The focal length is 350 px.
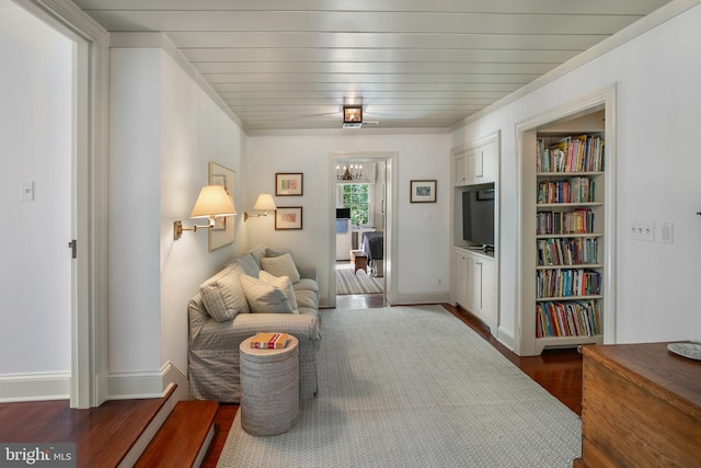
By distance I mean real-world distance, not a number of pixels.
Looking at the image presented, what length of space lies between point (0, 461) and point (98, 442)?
39 centimetres

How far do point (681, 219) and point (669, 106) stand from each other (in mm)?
599

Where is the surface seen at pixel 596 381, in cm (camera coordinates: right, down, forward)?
(114, 69, 160)

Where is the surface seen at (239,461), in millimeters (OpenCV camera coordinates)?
(-611, 1252, 1898)

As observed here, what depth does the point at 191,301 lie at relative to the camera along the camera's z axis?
249 cm

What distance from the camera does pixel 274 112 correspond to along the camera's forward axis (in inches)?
153

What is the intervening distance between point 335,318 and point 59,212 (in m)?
3.05

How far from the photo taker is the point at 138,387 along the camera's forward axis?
2062 millimetres

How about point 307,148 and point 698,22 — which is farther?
point 307,148

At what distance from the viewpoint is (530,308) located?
3.26m

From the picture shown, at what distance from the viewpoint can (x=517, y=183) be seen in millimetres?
3256

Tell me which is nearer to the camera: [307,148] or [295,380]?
[295,380]

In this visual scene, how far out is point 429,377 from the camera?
285 centimetres

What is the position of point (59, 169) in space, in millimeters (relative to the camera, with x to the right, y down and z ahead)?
(-1716, -381, 2039)

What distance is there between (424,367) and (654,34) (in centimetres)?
273

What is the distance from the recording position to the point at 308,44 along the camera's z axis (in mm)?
2244

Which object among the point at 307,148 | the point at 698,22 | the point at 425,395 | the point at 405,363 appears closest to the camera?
the point at 698,22

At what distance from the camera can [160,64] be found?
2051 millimetres

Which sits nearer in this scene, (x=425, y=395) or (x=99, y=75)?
(x=99, y=75)

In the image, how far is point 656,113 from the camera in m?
1.89

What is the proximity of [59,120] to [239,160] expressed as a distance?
2231 mm

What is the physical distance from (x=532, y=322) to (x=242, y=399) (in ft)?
8.74

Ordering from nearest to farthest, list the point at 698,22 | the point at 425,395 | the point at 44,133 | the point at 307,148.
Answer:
the point at 698,22 → the point at 44,133 → the point at 425,395 → the point at 307,148
